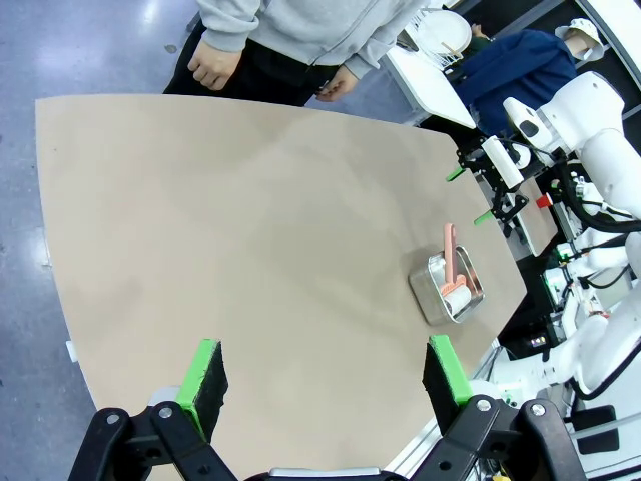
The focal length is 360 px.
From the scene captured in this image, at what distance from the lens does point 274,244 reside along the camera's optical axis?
476mm

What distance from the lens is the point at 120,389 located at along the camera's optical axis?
0.28 m

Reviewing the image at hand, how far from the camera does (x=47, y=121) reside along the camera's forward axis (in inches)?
12.70

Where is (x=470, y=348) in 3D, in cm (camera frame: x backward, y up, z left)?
(-69.0, -21.1, -31.4)

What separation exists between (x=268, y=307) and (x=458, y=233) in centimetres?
60.6

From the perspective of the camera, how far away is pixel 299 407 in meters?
0.40

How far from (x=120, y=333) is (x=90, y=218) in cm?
12.3

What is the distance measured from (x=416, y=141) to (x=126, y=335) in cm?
85.7

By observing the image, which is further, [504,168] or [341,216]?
[341,216]

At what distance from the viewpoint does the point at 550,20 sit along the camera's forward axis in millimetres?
3156

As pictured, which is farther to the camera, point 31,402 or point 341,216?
point 31,402

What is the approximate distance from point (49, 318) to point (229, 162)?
2.821 feet

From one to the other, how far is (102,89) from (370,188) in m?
1.31

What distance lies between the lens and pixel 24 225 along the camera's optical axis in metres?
0.90

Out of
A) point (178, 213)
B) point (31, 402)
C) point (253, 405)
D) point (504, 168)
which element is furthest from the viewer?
point (31, 402)

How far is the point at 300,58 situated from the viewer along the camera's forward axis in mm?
687

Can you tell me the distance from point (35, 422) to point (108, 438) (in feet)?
3.55

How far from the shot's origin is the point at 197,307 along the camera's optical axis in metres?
0.37

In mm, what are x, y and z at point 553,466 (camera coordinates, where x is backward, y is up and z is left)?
(-68, -58, -62)

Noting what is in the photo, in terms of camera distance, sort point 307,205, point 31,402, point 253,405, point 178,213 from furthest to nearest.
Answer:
point 31,402, point 307,205, point 178,213, point 253,405

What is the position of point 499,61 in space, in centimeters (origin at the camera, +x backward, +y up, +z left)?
(-155.7, 95.9, -93.6)

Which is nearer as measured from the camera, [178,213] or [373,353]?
[178,213]

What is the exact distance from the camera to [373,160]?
731mm
